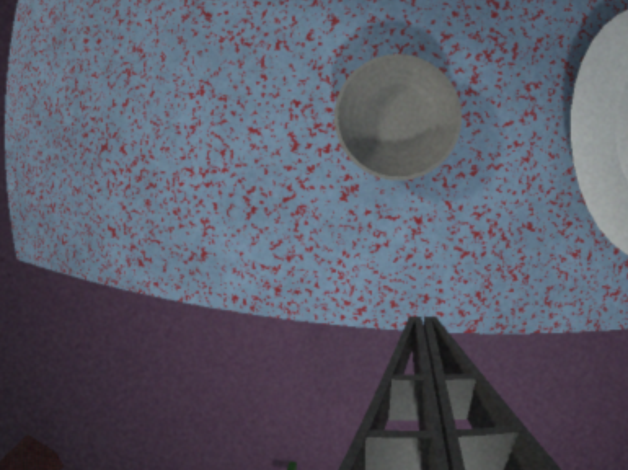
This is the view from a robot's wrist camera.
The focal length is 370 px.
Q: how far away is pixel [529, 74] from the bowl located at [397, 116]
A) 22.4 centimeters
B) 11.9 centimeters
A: B)
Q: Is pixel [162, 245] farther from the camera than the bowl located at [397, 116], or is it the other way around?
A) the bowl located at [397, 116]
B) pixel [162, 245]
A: B)
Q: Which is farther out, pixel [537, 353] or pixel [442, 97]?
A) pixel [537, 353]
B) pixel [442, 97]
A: A)
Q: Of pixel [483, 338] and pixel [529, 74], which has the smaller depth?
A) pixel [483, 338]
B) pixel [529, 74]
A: B)
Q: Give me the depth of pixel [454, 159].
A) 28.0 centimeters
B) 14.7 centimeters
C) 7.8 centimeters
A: A)
